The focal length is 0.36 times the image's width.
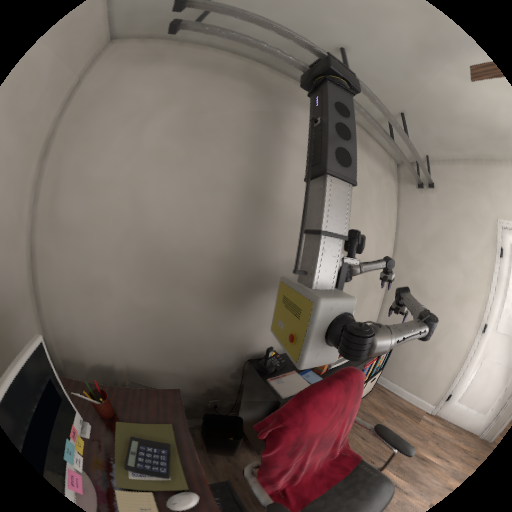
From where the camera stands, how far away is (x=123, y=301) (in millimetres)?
717

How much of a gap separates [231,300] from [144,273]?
0.471 meters

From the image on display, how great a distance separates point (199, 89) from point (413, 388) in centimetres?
321.8

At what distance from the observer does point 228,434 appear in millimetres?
906

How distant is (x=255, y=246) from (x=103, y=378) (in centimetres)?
125.5

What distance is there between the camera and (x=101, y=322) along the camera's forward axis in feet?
2.188

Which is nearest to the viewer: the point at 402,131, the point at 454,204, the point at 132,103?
the point at 132,103

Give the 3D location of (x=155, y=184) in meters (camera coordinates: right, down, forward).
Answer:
(-0.456, -0.325, 0.712)

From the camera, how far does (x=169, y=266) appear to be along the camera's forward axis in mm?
802

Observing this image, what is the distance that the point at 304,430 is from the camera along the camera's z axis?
354 millimetres

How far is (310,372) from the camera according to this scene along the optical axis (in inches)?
37.63

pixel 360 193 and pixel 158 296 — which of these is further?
pixel 360 193

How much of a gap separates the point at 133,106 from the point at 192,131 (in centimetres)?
37.0

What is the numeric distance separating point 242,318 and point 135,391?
0.708 meters

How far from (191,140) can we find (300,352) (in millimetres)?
1011

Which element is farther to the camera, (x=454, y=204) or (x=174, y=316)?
(x=454, y=204)

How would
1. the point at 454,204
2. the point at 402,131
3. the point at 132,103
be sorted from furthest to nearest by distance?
the point at 454,204 > the point at 402,131 > the point at 132,103

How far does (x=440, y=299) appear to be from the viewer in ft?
3.836

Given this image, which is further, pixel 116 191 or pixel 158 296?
pixel 158 296

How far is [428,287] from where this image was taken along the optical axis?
1320mm

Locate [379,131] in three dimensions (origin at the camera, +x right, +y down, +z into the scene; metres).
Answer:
(0.881, -0.888, 0.899)

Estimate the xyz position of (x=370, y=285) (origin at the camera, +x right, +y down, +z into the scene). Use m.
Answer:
(1.152, 0.297, 1.602)

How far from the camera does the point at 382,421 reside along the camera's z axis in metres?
0.970
